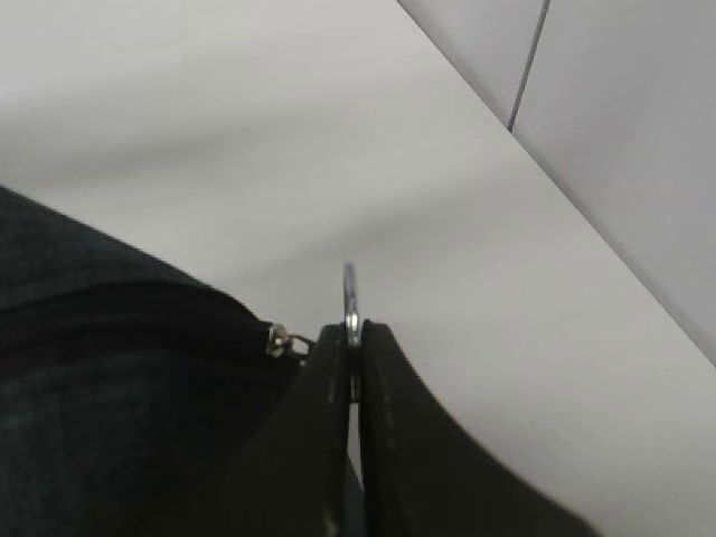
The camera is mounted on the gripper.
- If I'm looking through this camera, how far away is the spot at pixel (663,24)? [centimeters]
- 27.8 cm
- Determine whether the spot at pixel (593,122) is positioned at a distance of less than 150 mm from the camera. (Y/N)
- N
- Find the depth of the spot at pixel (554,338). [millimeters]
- 316 mm
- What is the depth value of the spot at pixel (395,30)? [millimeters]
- 500 mm
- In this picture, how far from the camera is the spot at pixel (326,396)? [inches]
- 3.4 in
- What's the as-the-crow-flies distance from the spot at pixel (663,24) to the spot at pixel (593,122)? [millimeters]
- 76 mm
